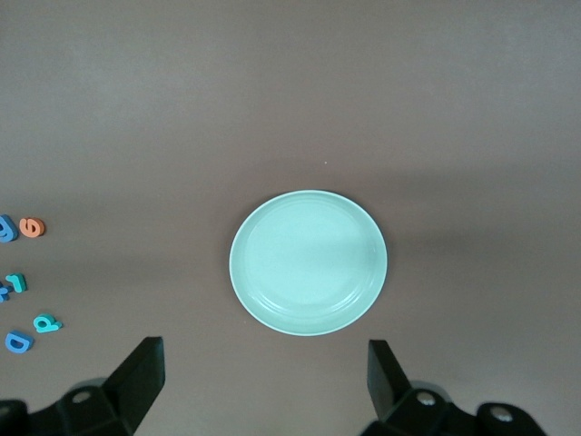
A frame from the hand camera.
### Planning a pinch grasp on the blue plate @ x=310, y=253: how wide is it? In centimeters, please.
approx. 19.8 centimeters

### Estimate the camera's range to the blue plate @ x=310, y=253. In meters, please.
approx. 0.460 meters

